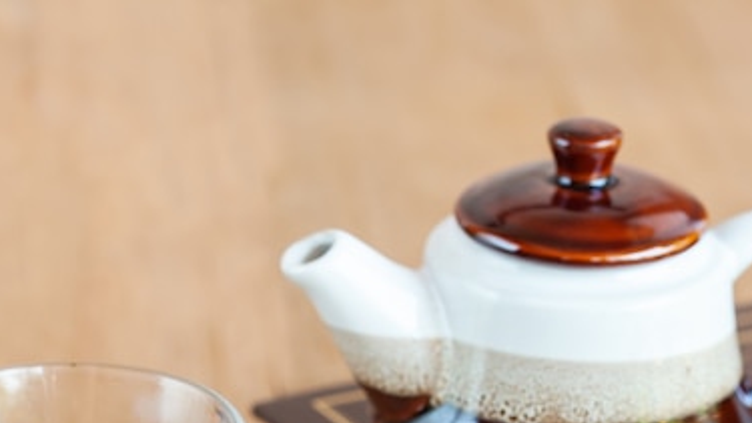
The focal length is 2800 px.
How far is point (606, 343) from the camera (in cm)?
70.1
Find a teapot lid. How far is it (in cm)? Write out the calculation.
Position in the image: (582, 205)
Edges: (460, 199), (704, 211)
Size in pixels = √((704 - 460)² + (211 - 199)²) = 244 px
Physical size ≈ 6.2 cm
Depth = focal length × physical size / size in pixels = 2800 × 6.2 / 244 = 71.1 cm
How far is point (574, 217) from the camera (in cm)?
70.3
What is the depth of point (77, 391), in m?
0.699
